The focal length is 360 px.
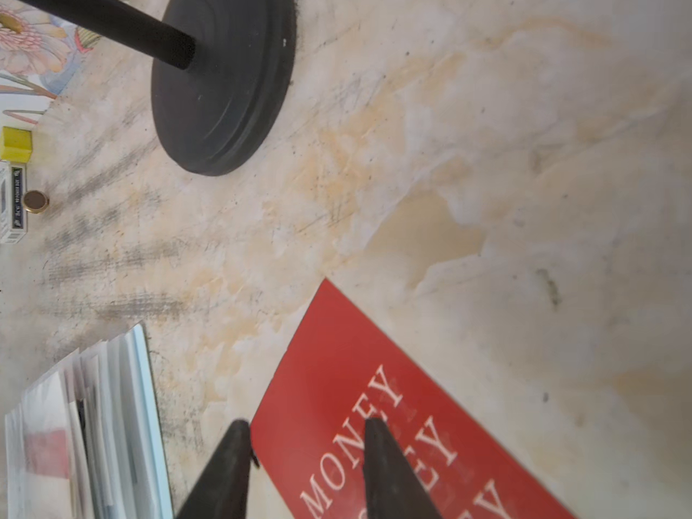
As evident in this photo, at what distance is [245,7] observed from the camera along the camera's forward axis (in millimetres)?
155

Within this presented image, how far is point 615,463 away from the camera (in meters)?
0.10

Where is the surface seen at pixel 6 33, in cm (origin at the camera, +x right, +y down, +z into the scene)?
(-29.9, -18.5, 27.7)

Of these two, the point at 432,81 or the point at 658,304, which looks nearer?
the point at 658,304

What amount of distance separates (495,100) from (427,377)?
88 millimetres

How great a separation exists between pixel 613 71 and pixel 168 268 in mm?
235

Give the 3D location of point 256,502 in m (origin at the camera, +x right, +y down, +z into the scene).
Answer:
(-0.045, 0.112, 0.181)

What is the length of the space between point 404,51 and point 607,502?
14.1cm

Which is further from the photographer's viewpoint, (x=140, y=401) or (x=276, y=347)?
(x=140, y=401)

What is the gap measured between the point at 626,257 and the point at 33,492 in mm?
436

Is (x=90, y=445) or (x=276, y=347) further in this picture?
(x=90, y=445)

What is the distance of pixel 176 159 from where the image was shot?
0.20 m

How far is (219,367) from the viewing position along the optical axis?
7.84 inches

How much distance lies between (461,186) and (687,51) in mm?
58

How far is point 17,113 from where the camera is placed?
0.40m

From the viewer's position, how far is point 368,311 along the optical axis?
145 mm

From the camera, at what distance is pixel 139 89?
258 millimetres

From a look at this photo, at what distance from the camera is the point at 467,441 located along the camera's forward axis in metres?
0.12

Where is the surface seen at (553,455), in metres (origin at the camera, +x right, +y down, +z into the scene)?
(0.057, 0.051, 0.112)

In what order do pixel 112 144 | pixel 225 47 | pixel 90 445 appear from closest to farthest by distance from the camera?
pixel 225 47, pixel 90 445, pixel 112 144

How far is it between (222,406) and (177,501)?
0.08 meters

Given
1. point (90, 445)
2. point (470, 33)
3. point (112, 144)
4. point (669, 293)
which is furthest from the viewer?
point (112, 144)

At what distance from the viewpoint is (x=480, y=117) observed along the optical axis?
4.77 inches
